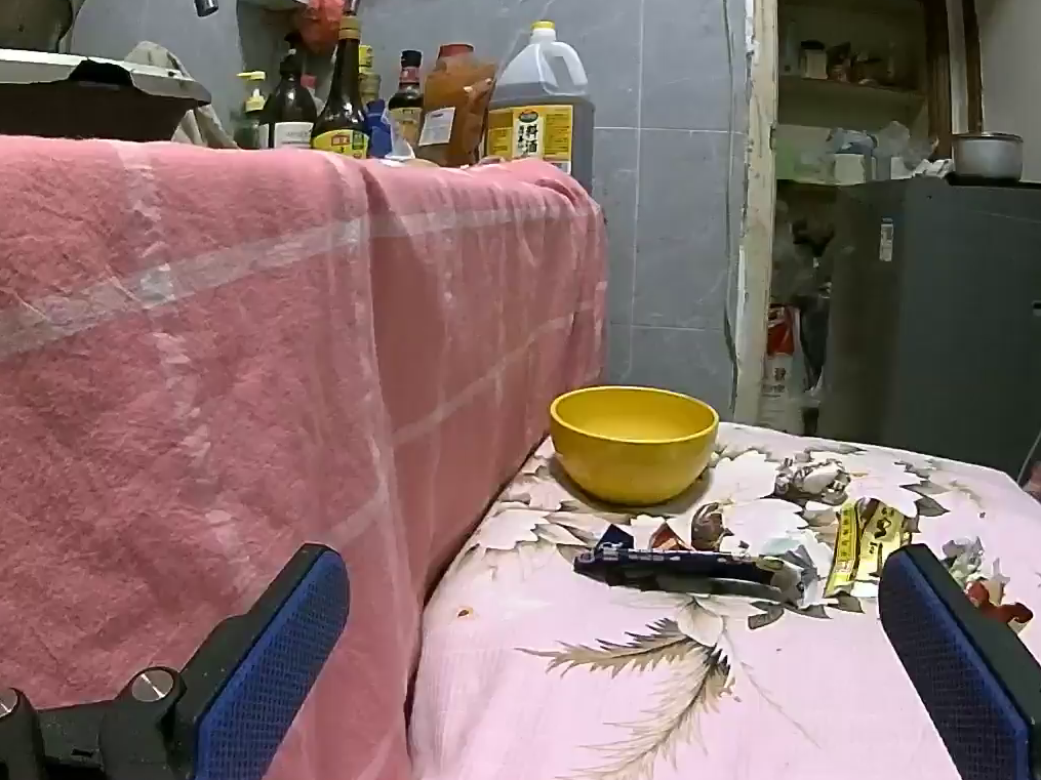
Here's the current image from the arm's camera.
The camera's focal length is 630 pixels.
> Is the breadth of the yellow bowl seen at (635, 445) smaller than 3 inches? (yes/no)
no
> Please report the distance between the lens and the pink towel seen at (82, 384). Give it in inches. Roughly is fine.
I'd estimate 4 inches.
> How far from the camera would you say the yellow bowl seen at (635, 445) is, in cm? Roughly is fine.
It's roughly 45 centimetres from the lens.
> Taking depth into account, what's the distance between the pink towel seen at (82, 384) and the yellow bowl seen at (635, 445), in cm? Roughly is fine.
Estimated: 38 centimetres.
